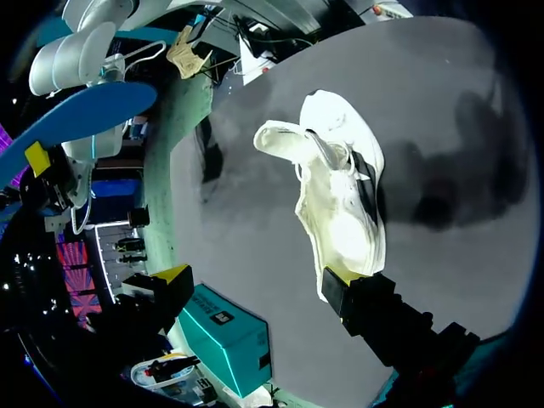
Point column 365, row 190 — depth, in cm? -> 18.0 cm.
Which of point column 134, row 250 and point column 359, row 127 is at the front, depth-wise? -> Point column 359, row 127.
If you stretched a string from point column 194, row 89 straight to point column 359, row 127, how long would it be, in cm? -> 292.7 cm.
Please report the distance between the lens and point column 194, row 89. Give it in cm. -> 224.6 cm.
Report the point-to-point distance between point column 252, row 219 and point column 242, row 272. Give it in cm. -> 15.5 cm.
